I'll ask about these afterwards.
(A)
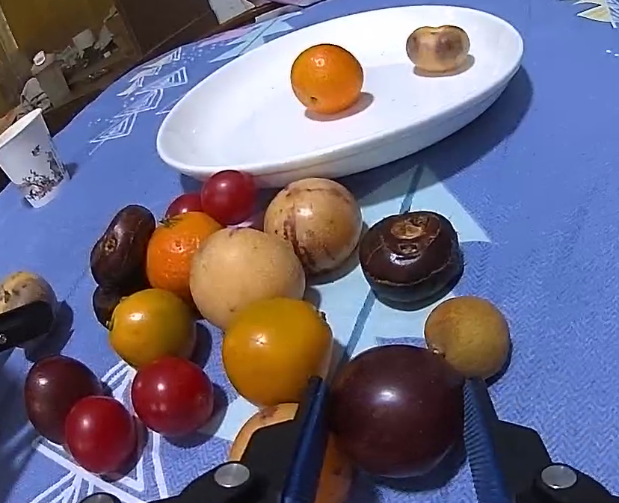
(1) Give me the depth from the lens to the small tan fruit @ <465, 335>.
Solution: 13.1 cm
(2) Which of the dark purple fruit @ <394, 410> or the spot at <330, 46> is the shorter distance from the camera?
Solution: the dark purple fruit @ <394, 410>
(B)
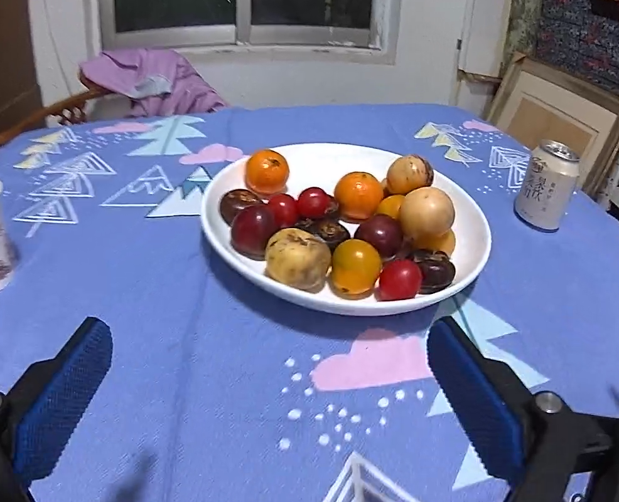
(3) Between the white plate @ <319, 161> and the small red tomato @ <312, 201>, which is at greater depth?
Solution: the white plate
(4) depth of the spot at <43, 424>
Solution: 6.2 cm
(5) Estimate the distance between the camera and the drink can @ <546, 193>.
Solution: 36.3 cm
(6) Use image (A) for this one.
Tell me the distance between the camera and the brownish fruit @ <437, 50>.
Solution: 28.4 cm
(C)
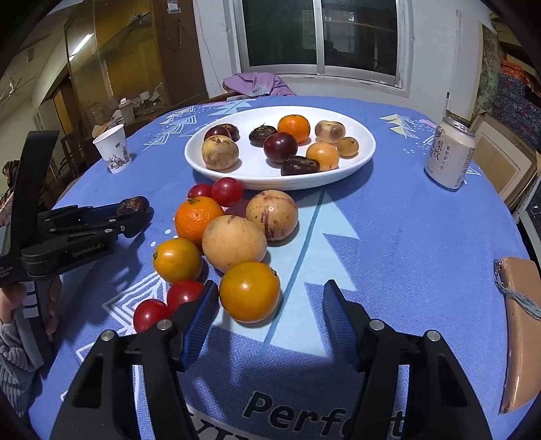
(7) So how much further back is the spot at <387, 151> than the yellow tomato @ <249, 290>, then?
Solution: 16.2 cm
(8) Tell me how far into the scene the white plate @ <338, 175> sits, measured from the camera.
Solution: 18.7 cm
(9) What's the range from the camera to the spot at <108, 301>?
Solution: 14.3 cm
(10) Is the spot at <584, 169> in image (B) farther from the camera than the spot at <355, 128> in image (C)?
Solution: yes
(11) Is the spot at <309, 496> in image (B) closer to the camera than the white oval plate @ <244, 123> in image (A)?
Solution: yes
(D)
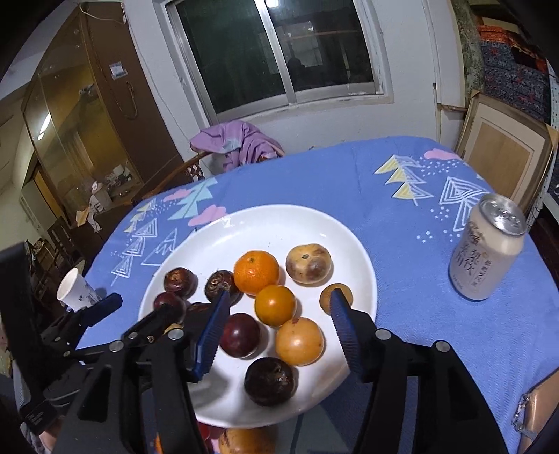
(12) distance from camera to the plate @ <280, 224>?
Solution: 27.5 cm
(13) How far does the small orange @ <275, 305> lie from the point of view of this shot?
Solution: 17.1 cm
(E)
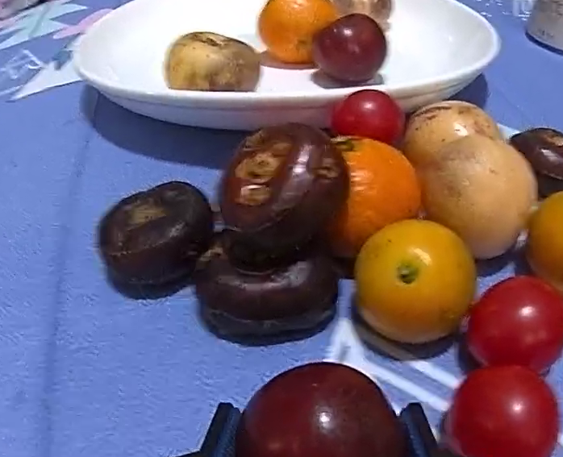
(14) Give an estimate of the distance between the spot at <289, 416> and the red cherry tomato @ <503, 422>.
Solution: 5.2 cm
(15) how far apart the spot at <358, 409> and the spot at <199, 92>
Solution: 14.7 cm
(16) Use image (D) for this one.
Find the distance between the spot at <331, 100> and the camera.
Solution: 102.3 cm
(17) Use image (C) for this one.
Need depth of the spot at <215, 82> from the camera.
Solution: 117.1 cm
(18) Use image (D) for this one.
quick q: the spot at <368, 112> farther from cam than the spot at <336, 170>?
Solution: yes
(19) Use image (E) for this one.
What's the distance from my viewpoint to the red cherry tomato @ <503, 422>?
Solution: 10.1 cm
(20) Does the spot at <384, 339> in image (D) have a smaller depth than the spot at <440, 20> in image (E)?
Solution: yes
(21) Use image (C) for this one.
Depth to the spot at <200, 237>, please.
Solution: 15.7 cm
